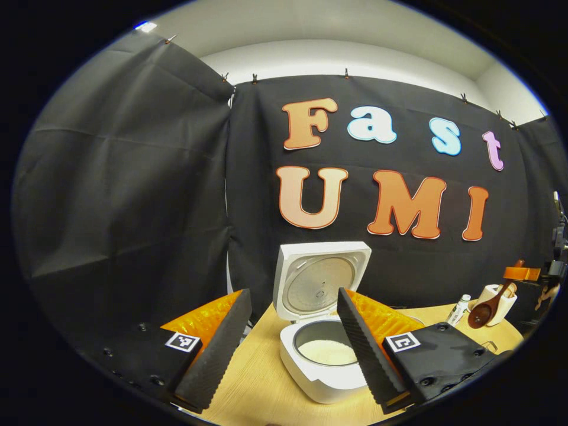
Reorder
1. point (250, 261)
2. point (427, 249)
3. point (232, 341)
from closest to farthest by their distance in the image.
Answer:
point (232, 341), point (427, 249), point (250, 261)

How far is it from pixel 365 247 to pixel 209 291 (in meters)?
0.774

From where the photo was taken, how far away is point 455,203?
59.3cm

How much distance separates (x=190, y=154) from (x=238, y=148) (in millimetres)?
292

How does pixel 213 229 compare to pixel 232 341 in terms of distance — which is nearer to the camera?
pixel 232 341

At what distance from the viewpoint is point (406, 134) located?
67.1 cm

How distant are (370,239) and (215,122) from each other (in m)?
0.998

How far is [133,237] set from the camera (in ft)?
1.518

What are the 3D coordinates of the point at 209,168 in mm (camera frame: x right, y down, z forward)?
(-358, -242, 835)

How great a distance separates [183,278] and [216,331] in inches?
28.73

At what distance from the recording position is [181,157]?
0.660 metres

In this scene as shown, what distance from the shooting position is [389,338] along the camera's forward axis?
6.2 cm

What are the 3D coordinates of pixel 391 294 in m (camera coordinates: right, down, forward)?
(0.497, 0.435, 0.697)

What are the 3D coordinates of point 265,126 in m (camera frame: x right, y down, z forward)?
(-0.104, -0.518, 0.898)

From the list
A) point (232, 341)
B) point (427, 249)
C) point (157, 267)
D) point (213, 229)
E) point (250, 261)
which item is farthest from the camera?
point (250, 261)

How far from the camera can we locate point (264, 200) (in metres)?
0.923

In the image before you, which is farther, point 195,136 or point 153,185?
point 195,136

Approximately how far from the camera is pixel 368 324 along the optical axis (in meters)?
0.086

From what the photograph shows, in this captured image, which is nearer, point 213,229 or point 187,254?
point 187,254

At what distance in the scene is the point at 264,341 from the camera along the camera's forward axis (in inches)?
18.01

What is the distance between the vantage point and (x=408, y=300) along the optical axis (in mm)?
666

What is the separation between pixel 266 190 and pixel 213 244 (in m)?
0.394

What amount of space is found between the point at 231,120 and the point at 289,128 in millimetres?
359
